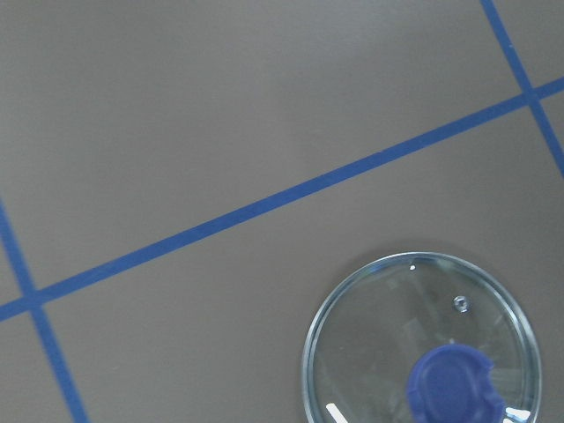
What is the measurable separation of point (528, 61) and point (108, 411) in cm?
42.5

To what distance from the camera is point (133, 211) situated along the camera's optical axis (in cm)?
30.4

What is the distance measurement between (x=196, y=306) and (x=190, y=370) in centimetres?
4.6

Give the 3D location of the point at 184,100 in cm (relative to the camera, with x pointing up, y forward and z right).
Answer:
(8.6, 31.3, -7.5)

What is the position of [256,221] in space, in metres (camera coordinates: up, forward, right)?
(-0.006, 0.310, -0.019)

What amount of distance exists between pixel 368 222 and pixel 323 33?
15.4cm

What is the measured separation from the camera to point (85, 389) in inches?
11.48

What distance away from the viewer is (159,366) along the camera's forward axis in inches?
11.67

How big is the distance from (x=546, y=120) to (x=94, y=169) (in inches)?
14.17

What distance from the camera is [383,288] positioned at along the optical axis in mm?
313

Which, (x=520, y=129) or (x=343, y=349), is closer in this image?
(x=343, y=349)

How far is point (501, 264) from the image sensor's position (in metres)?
0.321

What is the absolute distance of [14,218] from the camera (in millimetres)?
297

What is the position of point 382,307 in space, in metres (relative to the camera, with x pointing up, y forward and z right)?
(-0.072, 0.311, 0.076)

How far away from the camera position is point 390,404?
30.5 cm

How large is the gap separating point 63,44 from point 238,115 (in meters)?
0.143

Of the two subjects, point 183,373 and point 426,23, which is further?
point 426,23

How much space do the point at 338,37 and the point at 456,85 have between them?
102mm

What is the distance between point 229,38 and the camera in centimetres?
32.0

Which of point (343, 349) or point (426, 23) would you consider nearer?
point (343, 349)

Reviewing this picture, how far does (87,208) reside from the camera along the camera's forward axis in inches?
11.87
